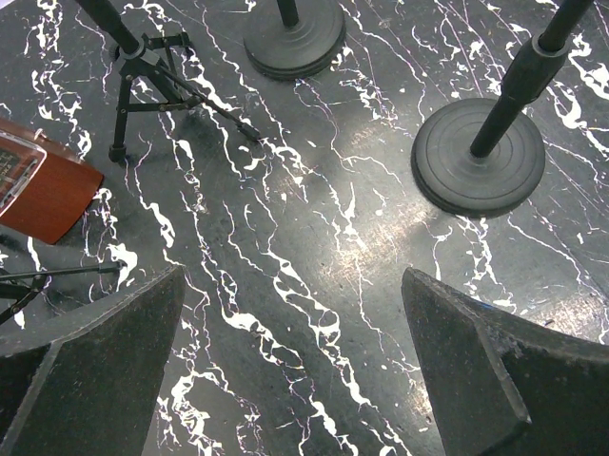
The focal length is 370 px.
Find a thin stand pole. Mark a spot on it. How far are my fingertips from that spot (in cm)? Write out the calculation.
Where the fingertips would meet: at (292, 276), depth ≈ 14.9 cm
Thin stand pole: at (540, 59), depth ≈ 19.5 cm
Forward = object depth - fingertip depth = 19.5 - 14.9 = 4.6 cm
Right of the fingertips ≈ 13.0 cm
Down from the fingertips ≈ -10.9 cm
Straight-line distance = √(forward² + right² + down²) = √(4.6² + 13.0² + (-10.9)²) = 17.6 cm
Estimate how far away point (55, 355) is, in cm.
7.1
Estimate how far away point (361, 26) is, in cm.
38.8
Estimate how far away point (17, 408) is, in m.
0.062
